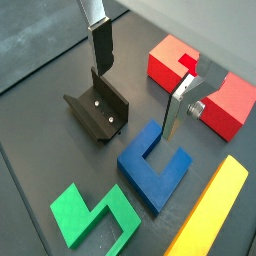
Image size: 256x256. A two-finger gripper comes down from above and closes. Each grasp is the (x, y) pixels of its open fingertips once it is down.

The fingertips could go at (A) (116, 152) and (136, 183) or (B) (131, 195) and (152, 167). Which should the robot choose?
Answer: B

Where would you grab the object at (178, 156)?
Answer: [[126, 195], [151, 161]]

